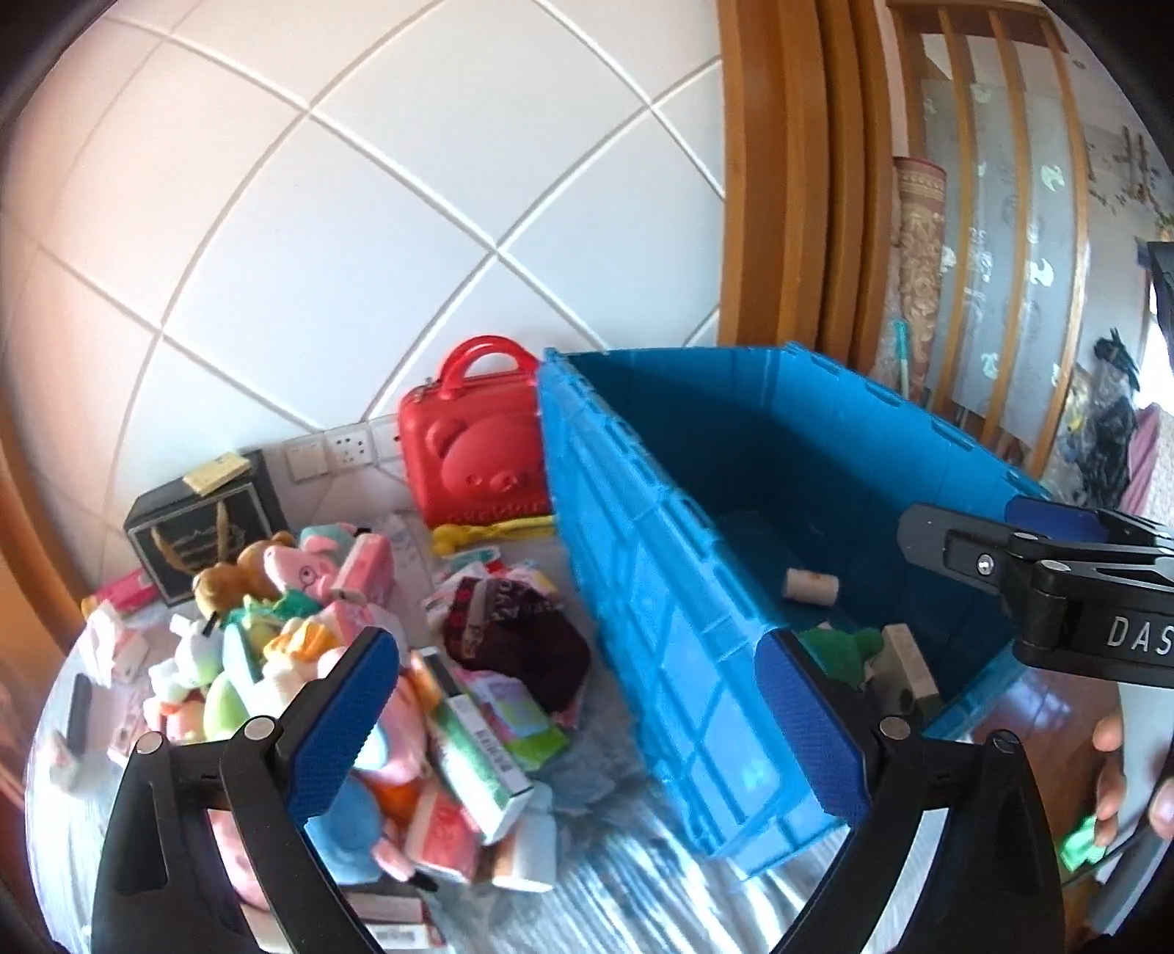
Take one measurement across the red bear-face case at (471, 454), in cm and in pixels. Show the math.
Physical size: about 28.2 cm
Opposite edges: (462, 342), (477, 525)
Size in pixels = sqrt((477 - 462)^2 + (525 - 342)^2) = 184 px
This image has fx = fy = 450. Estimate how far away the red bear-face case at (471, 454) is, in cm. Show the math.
Distance from the camera = focal length * physical size / size in pixels = 450 * 28.2 / 184 = 69.0 cm
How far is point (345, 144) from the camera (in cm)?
45.9
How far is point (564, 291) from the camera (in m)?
0.737
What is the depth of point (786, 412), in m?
0.649
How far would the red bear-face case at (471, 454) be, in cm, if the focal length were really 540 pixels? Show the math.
Distance from the camera = focal length * physical size / size in pixels = 540 * 28.2 / 184 = 82.8 cm
